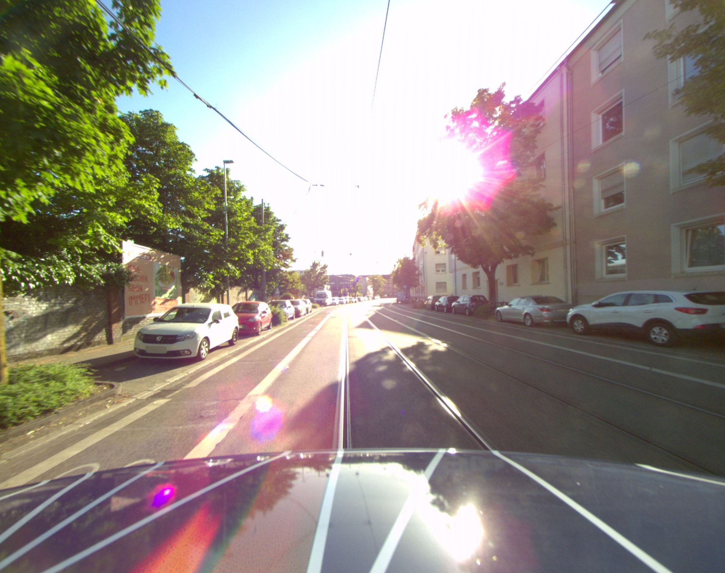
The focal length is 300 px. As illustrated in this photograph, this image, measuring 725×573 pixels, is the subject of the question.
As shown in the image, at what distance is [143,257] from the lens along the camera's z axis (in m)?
10.9

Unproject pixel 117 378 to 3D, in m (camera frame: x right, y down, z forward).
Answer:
(-5.61, 2.11, 6.37)

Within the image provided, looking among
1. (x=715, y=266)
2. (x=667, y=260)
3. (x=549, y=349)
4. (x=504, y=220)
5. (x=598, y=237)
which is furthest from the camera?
(x=504, y=220)

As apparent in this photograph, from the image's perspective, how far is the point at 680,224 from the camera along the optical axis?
1194 cm

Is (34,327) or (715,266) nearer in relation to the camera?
(34,327)

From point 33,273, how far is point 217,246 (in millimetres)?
7531

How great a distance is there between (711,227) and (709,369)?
672 centimetres

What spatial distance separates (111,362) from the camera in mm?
7332

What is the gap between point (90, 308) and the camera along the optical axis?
8.45 meters

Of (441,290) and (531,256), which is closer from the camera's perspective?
(531,256)

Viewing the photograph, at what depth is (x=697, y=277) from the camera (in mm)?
11575

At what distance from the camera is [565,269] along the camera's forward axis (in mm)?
17471

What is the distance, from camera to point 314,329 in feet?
52.1

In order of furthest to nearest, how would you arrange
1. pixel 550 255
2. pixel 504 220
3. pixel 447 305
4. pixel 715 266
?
pixel 447 305
pixel 550 255
pixel 504 220
pixel 715 266

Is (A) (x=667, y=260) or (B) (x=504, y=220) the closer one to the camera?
(A) (x=667, y=260)

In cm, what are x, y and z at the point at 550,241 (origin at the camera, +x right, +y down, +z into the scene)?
(1092, -262, 1868)

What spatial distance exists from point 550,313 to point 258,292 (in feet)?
68.8

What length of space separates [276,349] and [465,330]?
925 centimetres

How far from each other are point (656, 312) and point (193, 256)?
18.4m

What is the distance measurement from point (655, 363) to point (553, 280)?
11.7 metres

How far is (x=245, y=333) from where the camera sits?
12483 mm

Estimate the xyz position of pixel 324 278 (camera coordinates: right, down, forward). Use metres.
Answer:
(-5.74, -1.17, 43.28)

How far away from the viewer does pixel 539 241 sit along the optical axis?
19.7m
